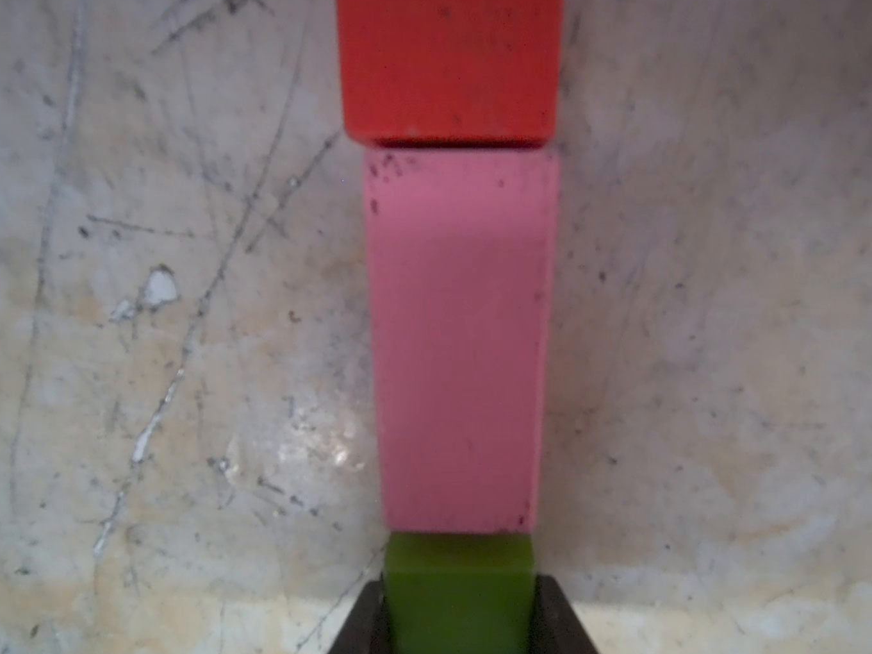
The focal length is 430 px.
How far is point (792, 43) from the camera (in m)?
0.070
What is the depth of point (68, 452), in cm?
9.4
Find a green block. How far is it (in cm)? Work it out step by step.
Position in the image: (458, 579)
Edge pixels: (388, 610), (531, 612)
Apparent size = √((531 − 388)² + (612 − 610)²) = 143 px
True size ≈ 2.8 cm
Depth = focal length × true size ÷ apparent size = 430 × 2.8 ÷ 143 = 8.4 cm
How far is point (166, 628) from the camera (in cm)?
10.8
